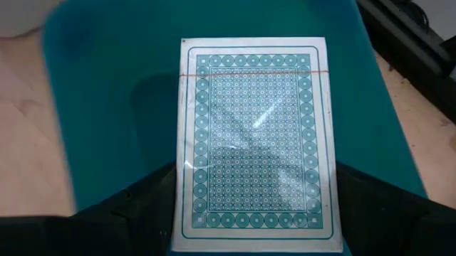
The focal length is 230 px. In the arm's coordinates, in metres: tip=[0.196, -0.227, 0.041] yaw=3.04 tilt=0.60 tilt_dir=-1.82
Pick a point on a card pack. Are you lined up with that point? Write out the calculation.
Card pack: at (254, 135)
Where the gripper would land if it went straight down: (251, 167)
Offset right in the picture ≈ -0.001 m
Offset up in the picture ≈ 0.012 m
Picture right, in the arm's axes = (cos(yaw), sin(yaw)) = (cos(3.04), sin(3.04)) = (-0.995, 0.101)
Picture up, in the arm's axes = (-sin(yaw), cos(yaw)) = (-0.101, -0.995)
Move = offset right · picture right + offset up · picture up = -0.001 · (-0.995, 0.101) + 0.012 · (-0.101, -0.995) = (0.000, -0.012) m
Goal = tip + move = (0.196, -0.227) + (0.000, -0.012) = (0.196, -0.239) m
Distance to move = √(0.000² + (-0.012)²) = 0.012 m
Lined up (within 0.02 m)? 0.012 < 0.02, so yes
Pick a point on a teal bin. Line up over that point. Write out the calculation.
Teal bin: at (107, 107)
Where the gripper would land if it went straight down: (251, 167)
Offset right in the picture ≈ -0.084 m
Offset up in the picture ≈ 0.040 m
Picture right, in the arm's axes = (cos(yaw), sin(yaw)) = (cos(3.04), sin(3.04)) = (-0.995, 0.101)
Picture up, in the arm's axes = (-sin(yaw), cos(yaw)) = (-0.101, -0.995)
Move = offset right · picture right + offset up · picture up = -0.084 · (-0.995, 0.101) + 0.040 · (-0.101, -0.995) = (0.080, -0.048) m
Goal = tip + move = (0.196, -0.227) + (0.080, -0.048) = (0.276, -0.275) m
Distance to move = √(0.080² + (-0.048)²) = 0.093 m
Lined up before moving (within 0.02 m)? 0.093 ≥ 0.02, so no
